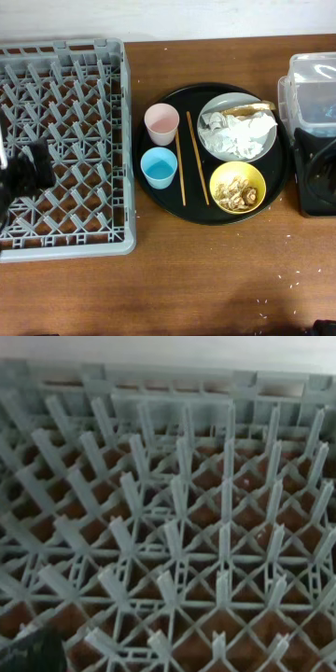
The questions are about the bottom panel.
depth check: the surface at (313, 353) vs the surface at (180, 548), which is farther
The more distant is the surface at (313, 353).
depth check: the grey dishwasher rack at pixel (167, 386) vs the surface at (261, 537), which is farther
The more distant is the grey dishwasher rack at pixel (167, 386).
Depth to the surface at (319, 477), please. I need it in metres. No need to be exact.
About 0.46 meters.
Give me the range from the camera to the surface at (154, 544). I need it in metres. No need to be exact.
It's 0.44 meters away.
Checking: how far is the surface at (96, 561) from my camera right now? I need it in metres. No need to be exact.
I'd say 0.45 meters.
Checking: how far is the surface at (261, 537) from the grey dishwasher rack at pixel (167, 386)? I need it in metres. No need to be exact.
About 0.23 meters.
